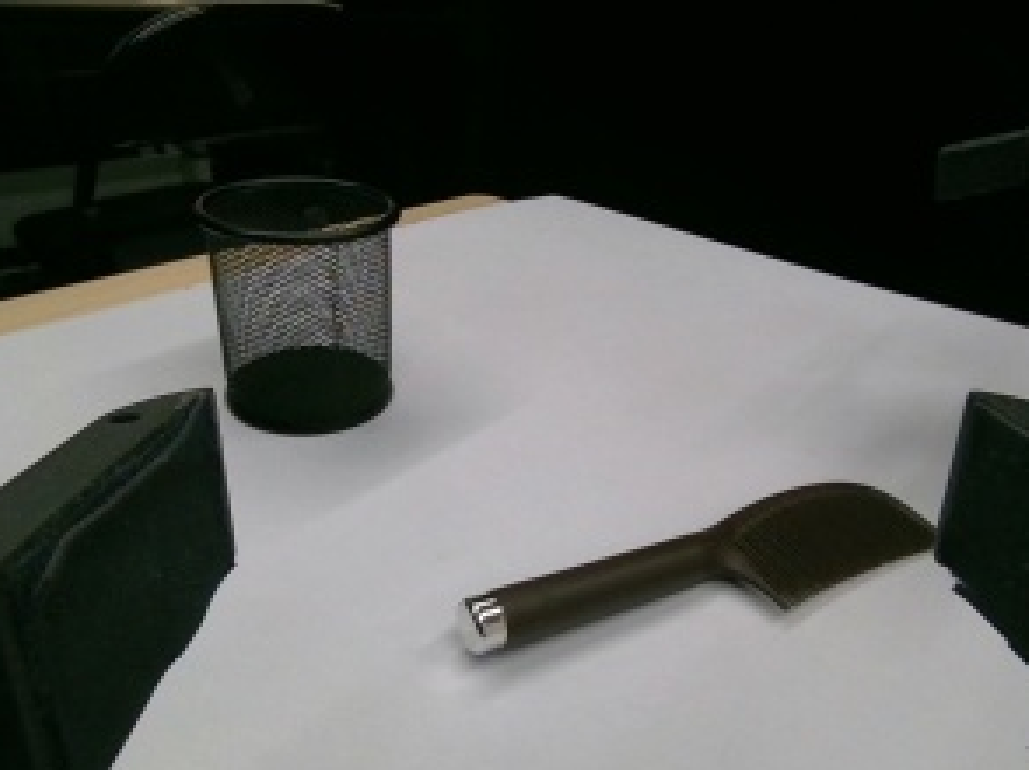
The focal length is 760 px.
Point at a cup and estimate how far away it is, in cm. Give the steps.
Position in the image: (316, 365)
Edge pixels: (297, 176), (297, 432)
Span in the image = 432 - 176 = 256 px
Actual span ≈ 12.6 cm
Depth = focal length * actual span / span in the image = 760 * 12.6 / 256 = 37.4 cm
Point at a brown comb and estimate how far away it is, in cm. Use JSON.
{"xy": [820, 533], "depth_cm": 32.0}
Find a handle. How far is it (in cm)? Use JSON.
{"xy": [537, 607], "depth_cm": 25.4}
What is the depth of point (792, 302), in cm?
56.6
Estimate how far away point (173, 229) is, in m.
1.193
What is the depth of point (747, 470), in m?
0.368
